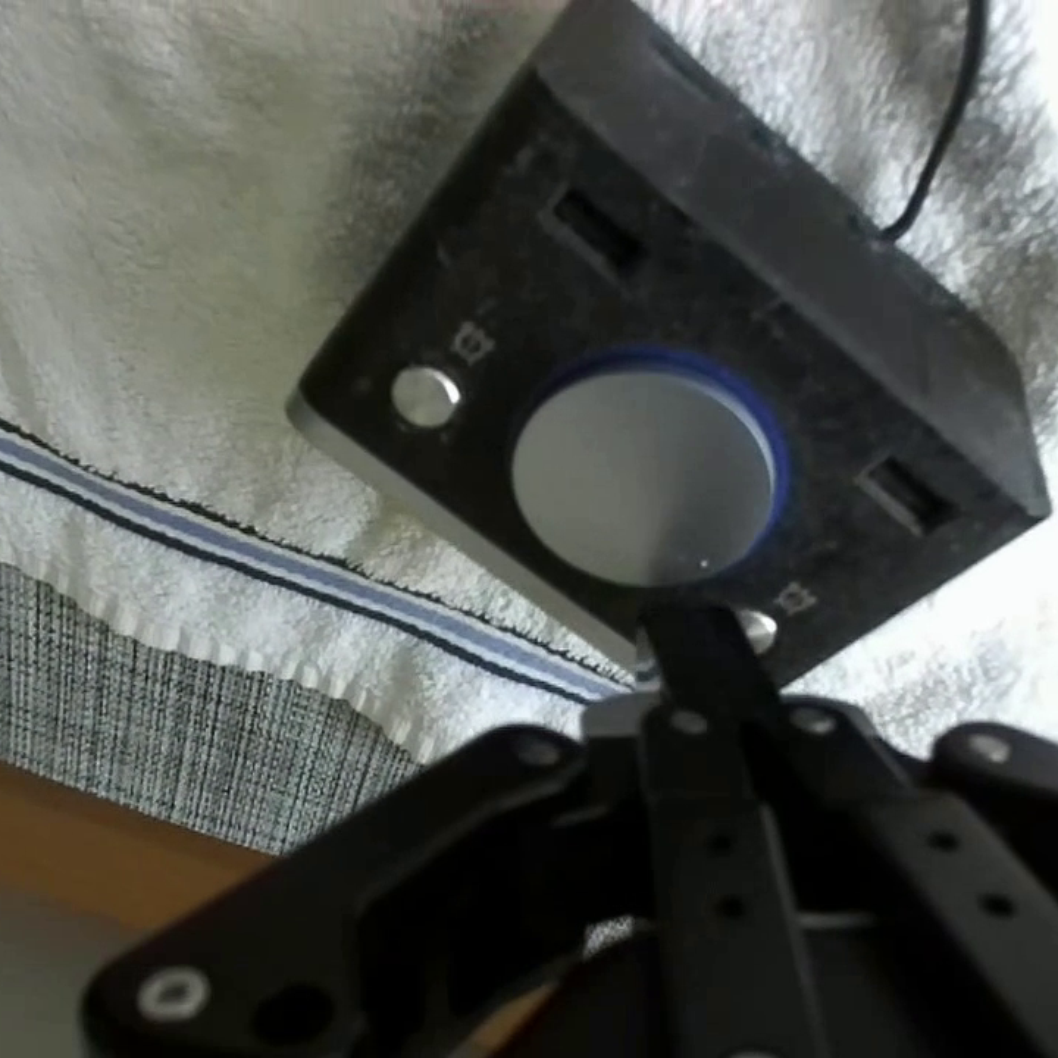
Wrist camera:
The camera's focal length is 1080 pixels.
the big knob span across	3.9 cm.
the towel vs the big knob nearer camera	The big knob.
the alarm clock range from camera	14.7 cm.
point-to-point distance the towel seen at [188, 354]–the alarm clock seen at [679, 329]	13.5 cm.
